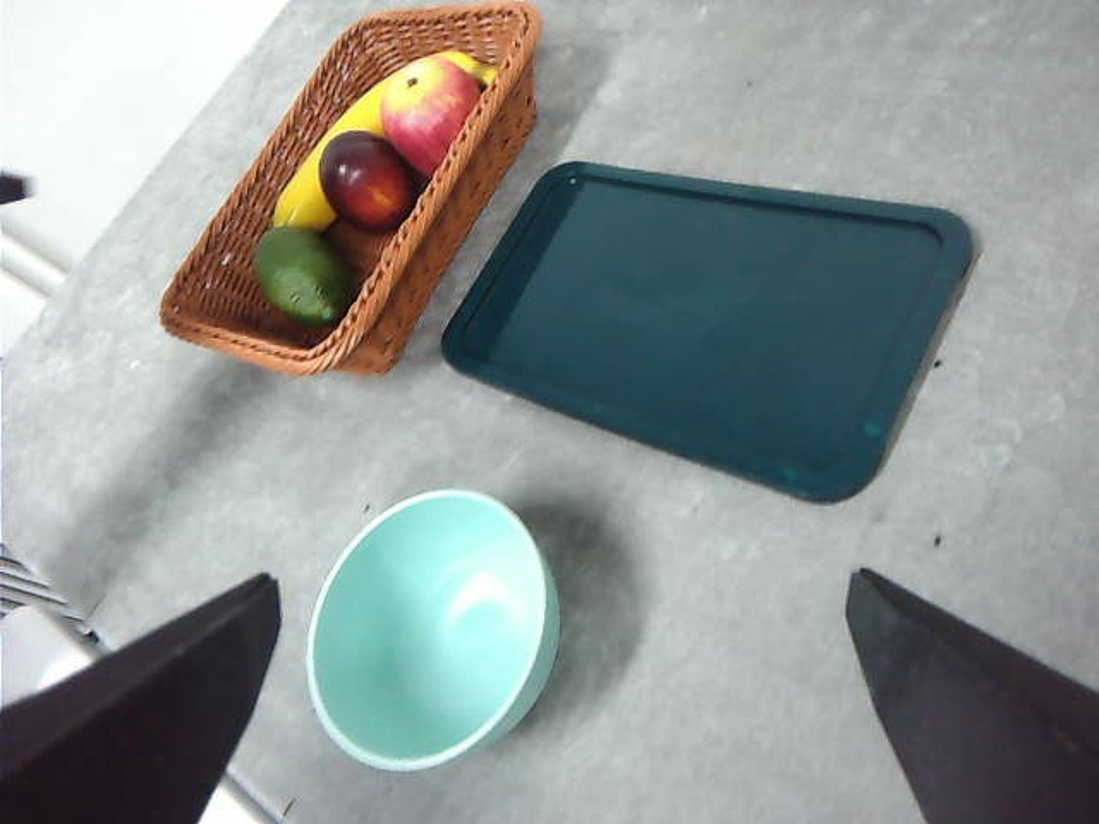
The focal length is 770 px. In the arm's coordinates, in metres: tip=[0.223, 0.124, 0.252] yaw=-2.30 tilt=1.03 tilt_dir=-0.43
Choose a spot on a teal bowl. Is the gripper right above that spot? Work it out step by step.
Teal bowl: at (437, 613)
Going straight down, the gripper lands at: (826, 795)
Offset right in the picture: about -0.175 m
Offset up in the picture: about 0.091 m
Picture right, in the arm's axes = (cos(yaw), sin(yaw)) = (cos(-2.30), sin(-2.30)) = (-0.666, -0.746)
Picture up, in the arm's axes = (-sin(yaw), cos(yaw)) = (0.746, -0.666)
Move = offset right * picture right + offset up * picture up = -0.175 * (-0.666, -0.746) + 0.091 * (0.746, -0.666) = (0.184, 0.070) m
Goal = tip + move = (0.223, 0.124) + (0.184, 0.070) = (0.407, 0.194) m
Length of the move = sqrt(0.184^2 + 0.070^2) = 0.197 m
Lined up (within 0.02 m)? 0.197 >= 0.02, so no
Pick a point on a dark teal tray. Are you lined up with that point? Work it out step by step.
Dark teal tray: at (739, 327)
Going straight down, the gripper lands at: (826, 795)
Offset right in the picture: about -0.002 m
Offset up in the picture: about 0.217 m
Picture right, in the arm's axes = (cos(yaw), sin(yaw)) = (cos(-2.30), sin(-2.30)) = (-0.666, -0.746)
Picture up, in the arm's axes = (-sin(yaw), cos(yaw)) = (0.746, -0.666)
Move = offset right * picture right + offset up * picture up = -0.002 * (-0.666, -0.746) + 0.217 * (0.746, -0.666) = (0.163, -0.143) m
Goal = tip + move = (0.223, 0.124) + (0.163, -0.143) = (0.386, -0.019) m
Length of the move = sqrt(0.163^2 + (-0.143)^2) = 0.217 m
Lined up (within 0.02 m)? 0.217 >= 0.02, so no
